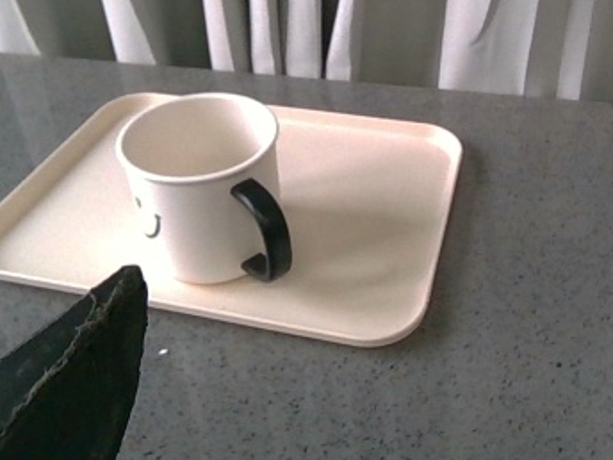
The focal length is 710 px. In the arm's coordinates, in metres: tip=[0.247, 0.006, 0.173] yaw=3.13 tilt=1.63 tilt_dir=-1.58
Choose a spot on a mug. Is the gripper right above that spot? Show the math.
Mug: pixel (198, 150)
Going straight down, the gripper lands: below the picture
Offset right in the picture ~ -0.133 m
Offset up in the picture ~ 0.324 m
Picture right, in the arm's axes = (cos(yaw), sin(yaw)) = (cos(3.13), sin(3.13)) = (-1.000, 0.012)
Picture up, in the arm's axes = (-sin(yaw), cos(yaw)) = (-0.012, -1.000)
Move = offset right * picture right + offset up * picture up = -0.133 * (-1.000, 0.012) + 0.324 * (-0.012, -1.000) = (0.129, -0.326) m
Target = tip + move = (0.247, 0.006) + (0.129, -0.326) = (0.376, -0.320) m
Distance to move = sqrt(0.129**2 + (-0.326)**2) = 0.351 m
Lined up (within 0.02 m)? 0.351 >= 0.02, so no
